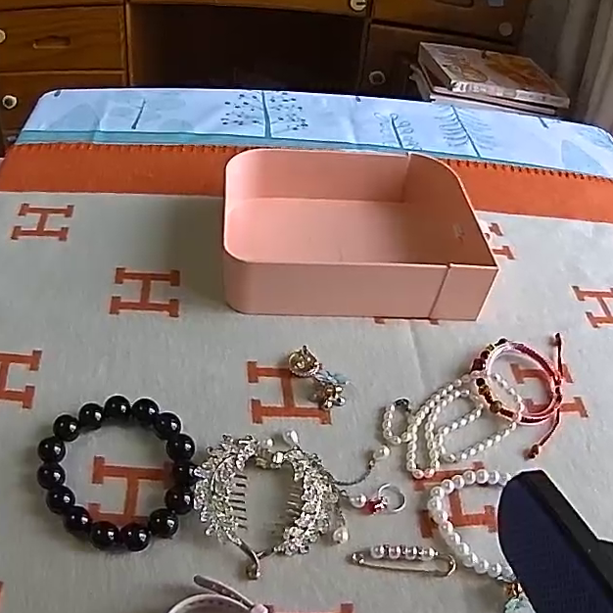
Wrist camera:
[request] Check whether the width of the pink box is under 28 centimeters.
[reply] yes
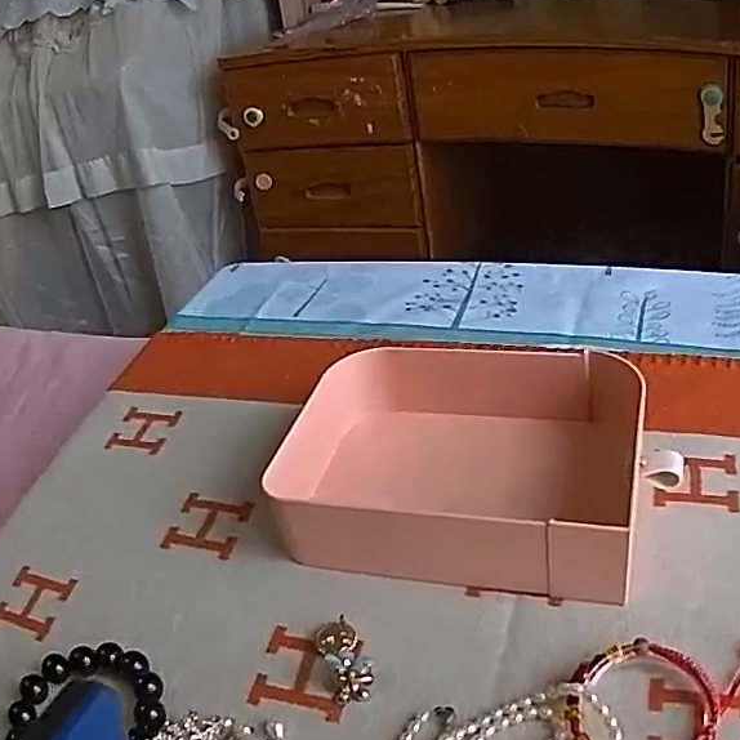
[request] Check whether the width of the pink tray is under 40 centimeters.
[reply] yes
